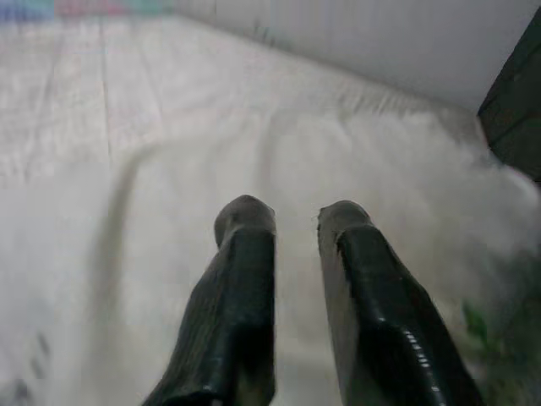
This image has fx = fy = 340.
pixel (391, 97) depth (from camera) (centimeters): 109
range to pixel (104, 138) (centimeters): 54
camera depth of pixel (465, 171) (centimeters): 36
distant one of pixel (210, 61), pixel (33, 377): pixel (210, 61)
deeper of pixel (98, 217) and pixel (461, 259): pixel (461, 259)
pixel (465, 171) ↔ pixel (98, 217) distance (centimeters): 35
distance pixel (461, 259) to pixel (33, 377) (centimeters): 27
